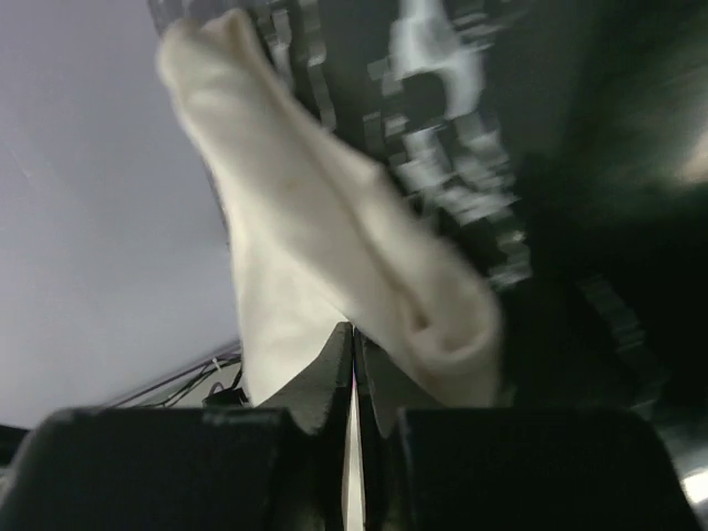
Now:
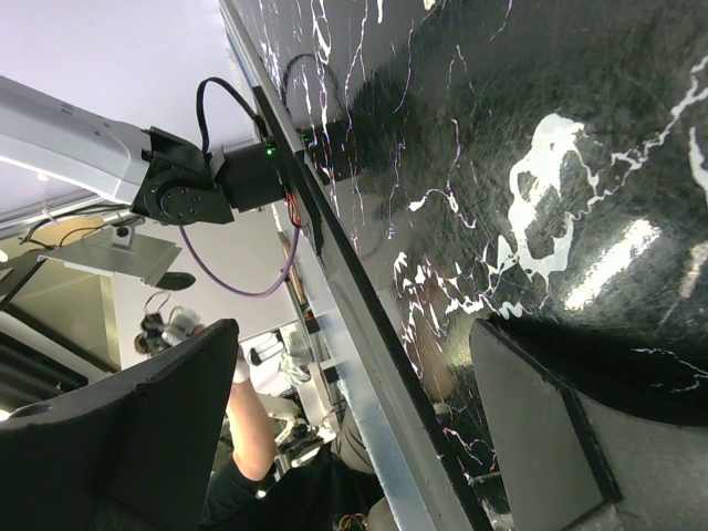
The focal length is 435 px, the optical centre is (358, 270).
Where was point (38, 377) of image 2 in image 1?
out of view
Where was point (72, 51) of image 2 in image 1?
[127, 306]
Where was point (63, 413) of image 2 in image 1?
on the gripper
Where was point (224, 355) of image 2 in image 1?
on the gripper
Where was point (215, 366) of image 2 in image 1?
on the gripper
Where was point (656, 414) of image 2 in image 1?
on the gripper
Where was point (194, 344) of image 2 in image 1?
on the gripper
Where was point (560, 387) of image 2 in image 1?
on the gripper
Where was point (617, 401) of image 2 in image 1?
on the gripper
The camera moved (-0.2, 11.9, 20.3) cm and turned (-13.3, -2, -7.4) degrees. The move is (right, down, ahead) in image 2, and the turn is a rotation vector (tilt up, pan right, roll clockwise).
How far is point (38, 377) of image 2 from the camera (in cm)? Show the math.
Same point in image 1: out of view, so can't triangulate
Depth by eye ≈ 329.2 cm
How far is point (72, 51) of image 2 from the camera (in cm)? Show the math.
Same point in image 1: (127, 306)
Lens distortion: small
With the camera's turn undone = (127, 306) rotated by (13.3, 2, 7.4) degrees = (147, 176)
Shift in y = 176 − 51 = 125 px
Pixels from centre = 176 − 270 = -94 px
Depth = (focal length × move down − pixels from centre × move ahead) ÷ shift = (435 × 11.9 − (-94) × 20.3) ÷ 125 = (5176.5 − (-1908.2)) ÷ 125 = 7084.7 ÷ 125 = 56.7 cm
